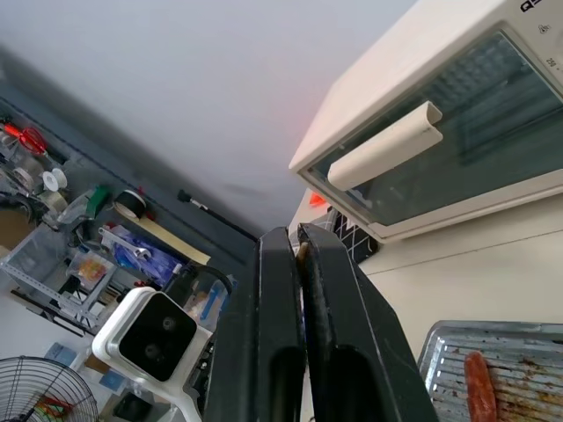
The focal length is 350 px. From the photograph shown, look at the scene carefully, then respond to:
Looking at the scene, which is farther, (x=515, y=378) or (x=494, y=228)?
(x=494, y=228)

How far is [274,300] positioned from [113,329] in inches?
6.78

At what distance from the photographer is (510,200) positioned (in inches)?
12.95

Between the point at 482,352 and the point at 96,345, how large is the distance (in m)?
0.293

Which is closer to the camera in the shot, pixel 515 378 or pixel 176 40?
pixel 515 378

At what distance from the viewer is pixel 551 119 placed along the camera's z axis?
28.3 cm

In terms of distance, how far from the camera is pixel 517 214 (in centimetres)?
35.7

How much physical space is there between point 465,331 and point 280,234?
0.992ft

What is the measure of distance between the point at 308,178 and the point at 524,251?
9.58 inches

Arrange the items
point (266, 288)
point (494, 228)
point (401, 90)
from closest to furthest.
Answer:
point (266, 288)
point (401, 90)
point (494, 228)

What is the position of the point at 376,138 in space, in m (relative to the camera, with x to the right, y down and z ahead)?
(0.093, -0.066, 0.320)

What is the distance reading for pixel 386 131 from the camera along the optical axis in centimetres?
30.7

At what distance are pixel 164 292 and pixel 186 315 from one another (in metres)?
0.025

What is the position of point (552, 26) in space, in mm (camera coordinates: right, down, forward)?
(178, -117, 220)

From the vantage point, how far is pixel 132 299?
0.701 ft

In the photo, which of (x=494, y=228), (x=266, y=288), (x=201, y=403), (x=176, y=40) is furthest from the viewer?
(x=176, y=40)

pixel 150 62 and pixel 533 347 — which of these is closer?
pixel 533 347

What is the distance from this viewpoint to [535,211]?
1.122 ft

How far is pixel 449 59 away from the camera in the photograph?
0.878 ft

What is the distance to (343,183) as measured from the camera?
1.188ft

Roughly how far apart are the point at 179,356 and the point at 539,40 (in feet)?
1.029

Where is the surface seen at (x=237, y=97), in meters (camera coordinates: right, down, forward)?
(-0.095, -0.288, 0.886)

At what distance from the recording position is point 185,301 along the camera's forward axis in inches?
9.48
